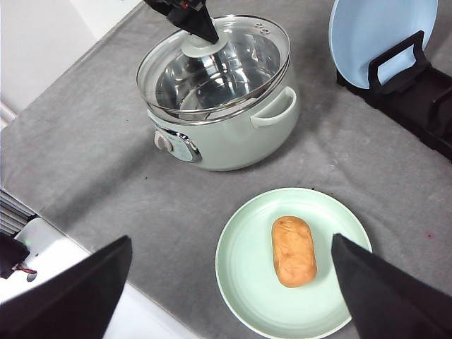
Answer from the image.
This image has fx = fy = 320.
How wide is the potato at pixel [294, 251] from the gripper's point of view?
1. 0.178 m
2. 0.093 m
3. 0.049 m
3. 0.049 m
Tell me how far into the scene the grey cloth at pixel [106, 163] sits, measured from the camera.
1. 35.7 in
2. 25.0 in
2. 25.0 in
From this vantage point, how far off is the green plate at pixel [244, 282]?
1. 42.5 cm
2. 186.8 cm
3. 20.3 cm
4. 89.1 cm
1. 42.5 cm
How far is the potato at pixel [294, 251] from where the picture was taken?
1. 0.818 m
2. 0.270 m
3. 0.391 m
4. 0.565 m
3. 0.391 m
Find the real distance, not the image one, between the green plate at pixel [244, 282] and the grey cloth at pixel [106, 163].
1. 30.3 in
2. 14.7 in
2. 14.7 in
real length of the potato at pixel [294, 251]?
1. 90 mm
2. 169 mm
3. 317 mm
1. 90 mm
